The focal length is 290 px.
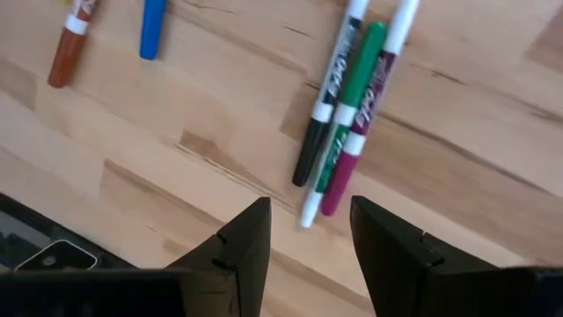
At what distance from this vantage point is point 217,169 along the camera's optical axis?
0.688 ft

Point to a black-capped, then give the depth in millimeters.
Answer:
(318, 140), 178 millimeters

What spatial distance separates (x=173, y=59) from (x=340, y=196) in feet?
0.472

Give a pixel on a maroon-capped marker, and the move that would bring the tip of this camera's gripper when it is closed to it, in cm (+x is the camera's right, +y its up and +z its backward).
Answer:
[353, 163], offset (3.1, 1.6, -6.8)

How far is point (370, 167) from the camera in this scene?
0.606 ft

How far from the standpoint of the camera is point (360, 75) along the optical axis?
0.160 m

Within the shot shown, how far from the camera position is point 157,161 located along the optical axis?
21.9cm

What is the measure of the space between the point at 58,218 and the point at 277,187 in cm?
21.9

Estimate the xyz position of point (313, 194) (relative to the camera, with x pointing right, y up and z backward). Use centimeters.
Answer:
(1.8, -2.3, -19.0)

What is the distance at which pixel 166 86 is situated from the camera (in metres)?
0.197

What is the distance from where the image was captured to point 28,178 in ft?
0.839

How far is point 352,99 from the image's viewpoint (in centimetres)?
16.4

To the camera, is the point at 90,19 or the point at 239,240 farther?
the point at 90,19

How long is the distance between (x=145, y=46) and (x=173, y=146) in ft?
0.230

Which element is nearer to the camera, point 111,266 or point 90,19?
point 90,19

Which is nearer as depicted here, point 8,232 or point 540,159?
point 540,159

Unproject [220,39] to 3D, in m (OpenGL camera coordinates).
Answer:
(-0.042, 0.075, -0.178)

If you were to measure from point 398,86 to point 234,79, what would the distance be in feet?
0.333

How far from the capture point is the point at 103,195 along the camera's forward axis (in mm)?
242
